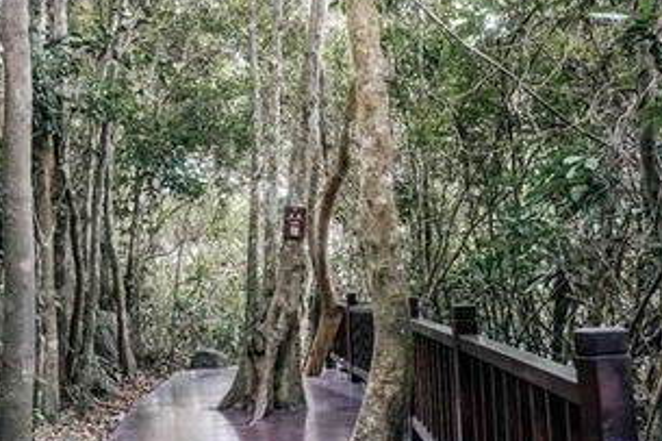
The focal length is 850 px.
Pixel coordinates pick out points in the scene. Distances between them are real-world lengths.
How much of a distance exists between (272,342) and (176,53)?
679 cm

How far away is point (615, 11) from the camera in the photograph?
9.01ft

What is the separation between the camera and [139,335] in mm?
14061

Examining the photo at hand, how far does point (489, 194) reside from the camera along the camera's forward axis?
645 centimetres

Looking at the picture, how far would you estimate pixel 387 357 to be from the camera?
4.55 m

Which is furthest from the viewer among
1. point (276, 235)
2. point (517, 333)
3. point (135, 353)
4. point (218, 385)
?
point (135, 353)

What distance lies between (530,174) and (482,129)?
6.76ft

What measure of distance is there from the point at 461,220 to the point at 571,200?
17.5ft

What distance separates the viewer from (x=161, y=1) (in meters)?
11.7

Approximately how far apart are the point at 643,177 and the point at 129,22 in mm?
7738

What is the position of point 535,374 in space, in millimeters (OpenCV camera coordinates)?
(616, 464, 2734)

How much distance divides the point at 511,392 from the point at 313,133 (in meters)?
4.66

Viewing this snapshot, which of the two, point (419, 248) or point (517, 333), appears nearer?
point (517, 333)

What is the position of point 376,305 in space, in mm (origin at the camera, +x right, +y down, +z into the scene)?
(233, 442, 4620)

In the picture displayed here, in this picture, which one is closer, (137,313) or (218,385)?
(218,385)

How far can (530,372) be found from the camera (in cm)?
279

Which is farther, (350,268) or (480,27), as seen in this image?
(350,268)

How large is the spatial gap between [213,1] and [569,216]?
9.03m

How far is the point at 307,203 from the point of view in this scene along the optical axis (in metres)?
7.45

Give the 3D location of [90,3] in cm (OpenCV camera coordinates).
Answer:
(-363, -326, 1223)

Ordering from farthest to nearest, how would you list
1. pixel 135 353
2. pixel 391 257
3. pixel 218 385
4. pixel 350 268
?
pixel 350 268 → pixel 135 353 → pixel 218 385 → pixel 391 257

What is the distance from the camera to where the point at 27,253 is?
280 centimetres

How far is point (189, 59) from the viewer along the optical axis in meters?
12.7
